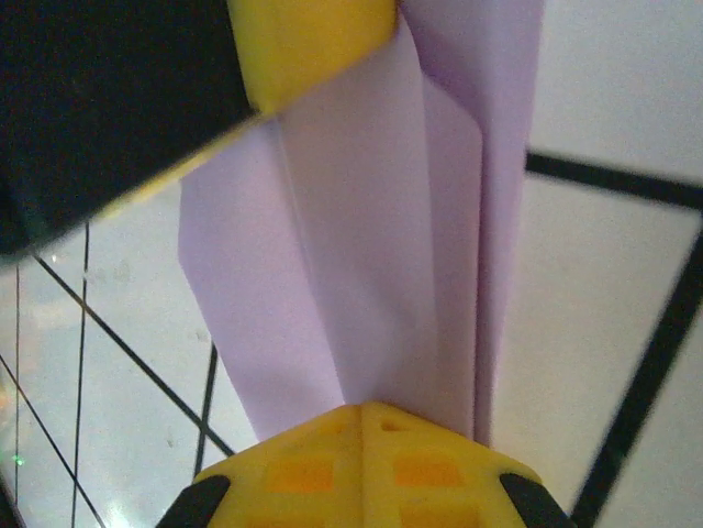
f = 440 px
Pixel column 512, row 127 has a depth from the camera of 7.1 cm.
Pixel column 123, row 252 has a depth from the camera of 16.6 cm.
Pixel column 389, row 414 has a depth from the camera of 8.4 cm.
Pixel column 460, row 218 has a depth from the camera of 7.7 cm.
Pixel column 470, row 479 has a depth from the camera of 6.2 cm.
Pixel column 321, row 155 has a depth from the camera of 9.2 cm.
